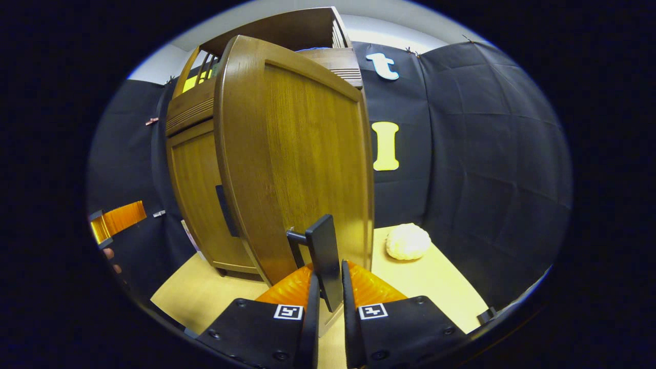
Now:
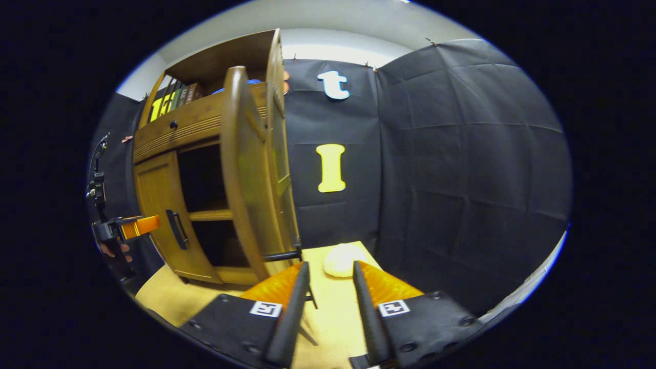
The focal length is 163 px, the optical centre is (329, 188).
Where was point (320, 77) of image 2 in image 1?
[368, 57]
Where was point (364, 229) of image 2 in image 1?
[413, 211]
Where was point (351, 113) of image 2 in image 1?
[402, 93]
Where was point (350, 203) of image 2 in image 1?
[401, 183]
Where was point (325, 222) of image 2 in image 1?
[376, 203]
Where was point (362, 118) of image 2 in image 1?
[413, 99]
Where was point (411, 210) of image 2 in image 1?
[461, 194]
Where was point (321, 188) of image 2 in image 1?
[375, 166]
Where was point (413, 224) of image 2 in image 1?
[462, 208]
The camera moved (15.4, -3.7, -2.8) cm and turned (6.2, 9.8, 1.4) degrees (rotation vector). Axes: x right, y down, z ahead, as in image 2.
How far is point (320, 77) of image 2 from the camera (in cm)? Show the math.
Same point in image 1: (368, 57)
Lens distortion: too large to triangulate
Depth by eye ≈ 84.4 cm
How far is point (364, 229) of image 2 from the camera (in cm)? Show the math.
Same point in image 1: (413, 211)
Lens distortion: too large to triangulate
Depth by eye ≈ 112.6 cm
